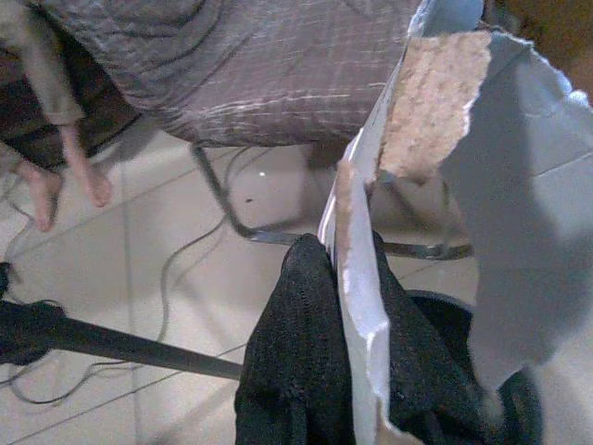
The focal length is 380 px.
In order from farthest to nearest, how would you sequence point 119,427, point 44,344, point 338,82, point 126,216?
point 126,216 → point 119,427 → point 338,82 → point 44,344

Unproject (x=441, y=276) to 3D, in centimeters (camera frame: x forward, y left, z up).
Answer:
(74.8, -28.2, -10.8)

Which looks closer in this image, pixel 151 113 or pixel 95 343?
pixel 95 343

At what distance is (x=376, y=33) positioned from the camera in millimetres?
504

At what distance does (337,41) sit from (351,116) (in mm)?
133

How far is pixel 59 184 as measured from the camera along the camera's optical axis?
1.203 m

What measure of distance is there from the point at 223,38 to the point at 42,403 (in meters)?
0.912

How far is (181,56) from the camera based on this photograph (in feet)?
1.862

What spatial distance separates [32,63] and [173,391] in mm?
880

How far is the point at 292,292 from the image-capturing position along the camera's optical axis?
7.1 centimetres

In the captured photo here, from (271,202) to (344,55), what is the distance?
1.628 feet

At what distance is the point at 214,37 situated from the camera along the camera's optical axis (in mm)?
615

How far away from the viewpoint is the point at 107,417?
0.824 meters

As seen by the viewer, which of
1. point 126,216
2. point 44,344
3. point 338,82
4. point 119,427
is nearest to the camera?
point 44,344

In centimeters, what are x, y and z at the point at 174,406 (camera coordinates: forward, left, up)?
(79.2, 26.2, -38.8)

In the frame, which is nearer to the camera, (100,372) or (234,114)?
(234,114)

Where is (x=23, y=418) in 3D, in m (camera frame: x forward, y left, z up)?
(0.882, 0.643, -0.459)

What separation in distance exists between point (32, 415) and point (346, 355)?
1.114 m

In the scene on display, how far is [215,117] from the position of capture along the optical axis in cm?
54.2

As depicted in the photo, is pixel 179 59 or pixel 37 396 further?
pixel 37 396

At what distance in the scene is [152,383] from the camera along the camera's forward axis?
2.722ft

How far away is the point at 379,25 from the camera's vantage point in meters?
0.510

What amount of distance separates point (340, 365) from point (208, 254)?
35.63 inches
